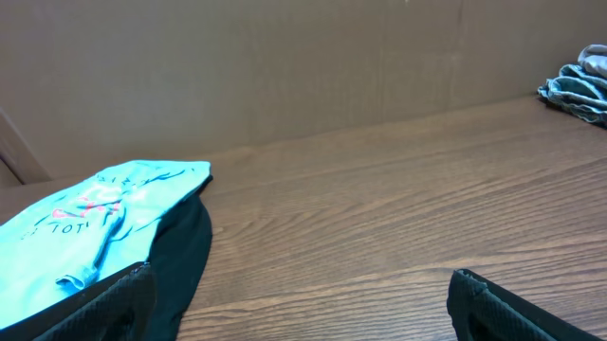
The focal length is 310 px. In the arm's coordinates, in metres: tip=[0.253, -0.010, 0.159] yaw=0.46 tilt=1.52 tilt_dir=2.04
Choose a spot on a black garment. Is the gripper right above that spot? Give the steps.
Black garment: at (182, 241)
Where the gripper would land: below the image
Offset right in the image ≈ -0.170 m
Offset up in the image ≈ 0.217 m
Image right, in the arm's axes = (cos(yaw), sin(yaw)) = (cos(0.46), sin(0.46)) = (0.896, 0.444)
Image up, in the arm's axes = (-sin(yaw), cos(yaw)) = (-0.444, 0.896)
Move = offset right × image right + offset up × image up = -0.170 × (0.896, 0.444) + 0.217 × (-0.444, 0.896) = (-0.249, 0.119) m
New position = tip + move = (0.253, -0.010) + (-0.249, 0.119) = (0.004, 0.109) m
Length of the move = √((-0.249)² + 0.119²) = 0.276 m
Lined up (within 0.02 m)? 0.276 ≥ 0.02, so no
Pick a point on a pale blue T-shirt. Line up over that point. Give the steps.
Pale blue T-shirt: at (81, 235)
Where the gripper would land: below the image
Offset right in the image ≈ -0.303 m
Offset up in the image ≈ 0.228 m
Image right, in the arm's axes = (cos(yaw), sin(yaw)) = (cos(0.46), sin(0.46)) = (0.896, 0.444)
Image up, in the arm's axes = (-sin(yaw), cos(yaw)) = (-0.444, 0.896)
Move = offset right × image right + offset up × image up = -0.303 × (0.896, 0.444) + 0.228 × (-0.444, 0.896) = (-0.373, 0.070) m
New position = tip + move = (0.253, -0.010) + (-0.373, 0.070) = (-0.120, 0.060) m
Length of the move = √((-0.373)² + 0.070²) = 0.380 m
Lined up before moving (within 0.02 m)? 0.380 ≥ 0.02, so no
